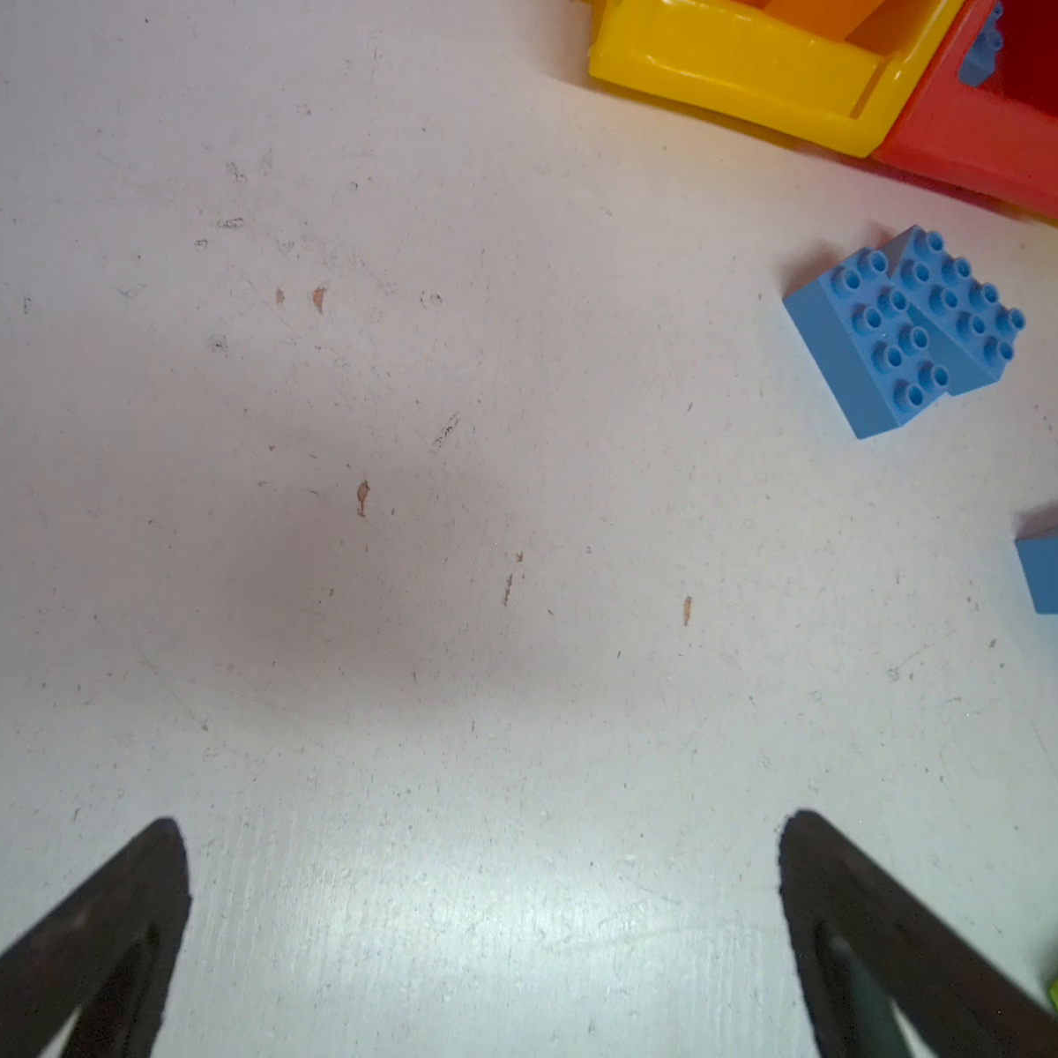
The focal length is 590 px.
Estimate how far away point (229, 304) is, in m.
0.190
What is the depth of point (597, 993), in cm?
19.1
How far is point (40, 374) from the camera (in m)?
0.174
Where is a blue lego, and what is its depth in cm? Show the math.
Position in the image: (972, 324)
Endpoints: (923, 228), (999, 379)
Apparent size = sqrt((999 - 923)**2 + (379 - 228)**2) = 169 px
Actual size ~ 6.7 cm
Distance = focal length * actual size / apparent size = 590 * 6.7 / 169 = 23.4 cm
